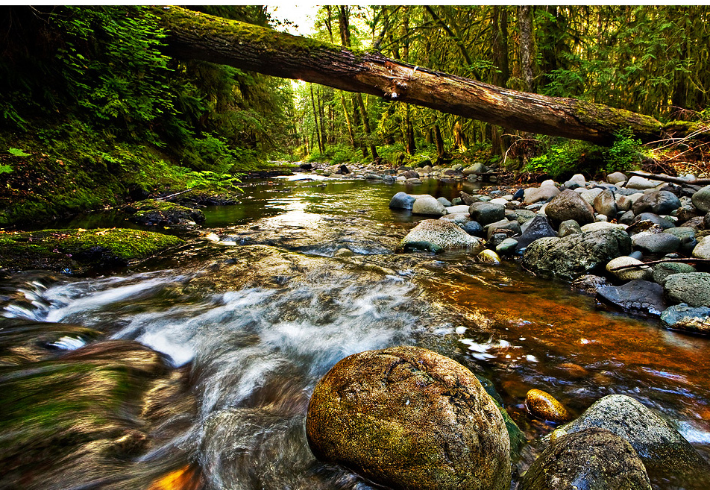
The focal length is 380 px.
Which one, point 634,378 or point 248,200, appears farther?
point 248,200

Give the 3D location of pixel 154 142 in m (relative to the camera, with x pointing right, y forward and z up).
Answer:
(-4.52, 8.76, 2.31)

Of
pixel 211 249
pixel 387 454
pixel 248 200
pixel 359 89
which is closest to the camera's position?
pixel 387 454

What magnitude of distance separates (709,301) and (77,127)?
351 inches

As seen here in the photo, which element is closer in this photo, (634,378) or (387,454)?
(387,454)

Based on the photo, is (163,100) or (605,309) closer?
(605,309)

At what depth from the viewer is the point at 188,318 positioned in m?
3.34

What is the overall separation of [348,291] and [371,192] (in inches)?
318

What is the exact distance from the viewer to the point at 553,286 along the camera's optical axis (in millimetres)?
3920

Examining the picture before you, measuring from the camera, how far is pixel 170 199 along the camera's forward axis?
25.4 ft

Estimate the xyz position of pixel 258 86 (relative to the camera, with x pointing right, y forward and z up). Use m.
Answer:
(-3.62, 14.53, 5.99)

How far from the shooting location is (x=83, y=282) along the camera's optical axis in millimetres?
3807

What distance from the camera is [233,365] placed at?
8.79ft

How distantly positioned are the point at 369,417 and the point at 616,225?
14.8ft

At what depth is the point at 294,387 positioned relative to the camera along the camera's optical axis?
244 centimetres

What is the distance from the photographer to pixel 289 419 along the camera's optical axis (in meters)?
2.10

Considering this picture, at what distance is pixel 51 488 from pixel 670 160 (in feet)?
32.4

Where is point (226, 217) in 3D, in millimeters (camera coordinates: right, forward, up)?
(-2453, 7333, 521)

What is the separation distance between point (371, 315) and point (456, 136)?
19351mm

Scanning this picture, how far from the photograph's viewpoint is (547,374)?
2.43 meters

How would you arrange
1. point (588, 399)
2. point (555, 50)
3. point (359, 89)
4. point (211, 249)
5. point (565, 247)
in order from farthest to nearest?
point (555, 50)
point (359, 89)
point (211, 249)
point (565, 247)
point (588, 399)

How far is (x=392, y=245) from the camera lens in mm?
5477

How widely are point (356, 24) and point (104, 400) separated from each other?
964 inches
